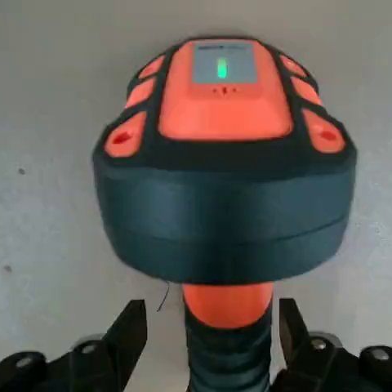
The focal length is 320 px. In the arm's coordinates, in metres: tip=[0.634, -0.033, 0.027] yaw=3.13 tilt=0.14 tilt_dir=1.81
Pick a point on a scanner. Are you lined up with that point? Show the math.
Scanner: at (224, 156)
Going straight down, the gripper lands at: (214, 308)
Gap right in the image ≈ 0.005 m
Gap up in the image ≈ 0.084 m
Image right, in the arm's axes = (cos(yaw), sin(yaw)) = (cos(3.13), sin(3.13)) = (-1.000, 0.012)
Image up, in the arm's axes = (-sin(yaw), cos(yaw)) = (-0.012, -1.000)
Move = gap right · image right + gap up · image up = 0.005 · (-1.000, 0.012) + 0.084 · (-0.012, -1.000) = (-0.006, -0.084) m
New position = tip + move = (0.634, -0.033) + (-0.006, -0.084) = (0.628, -0.117) m
Length of the move = √((-0.006)² + (-0.084)²) = 0.084 m
Lined up (within 0.02 m)? 0.084 ≥ 0.02, so no
